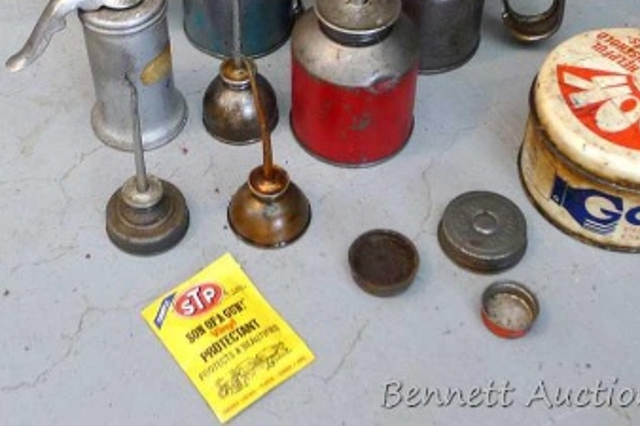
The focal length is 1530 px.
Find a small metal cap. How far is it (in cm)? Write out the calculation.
Pixel: (483, 231)
Edge pixels: (442, 220), (527, 245)
Size in the image = √((527 - 442)² + (245 - 220)²) = 89 px
Real size ≈ 5.1 cm
Depth = focal length · real size / size in the image = 1530 · 5.1 / 89 = 87.7 cm
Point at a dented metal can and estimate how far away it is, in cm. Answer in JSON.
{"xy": [627, 139], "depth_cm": 84.0}
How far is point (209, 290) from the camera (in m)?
0.86
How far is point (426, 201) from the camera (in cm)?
90.5
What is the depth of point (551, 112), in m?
0.86
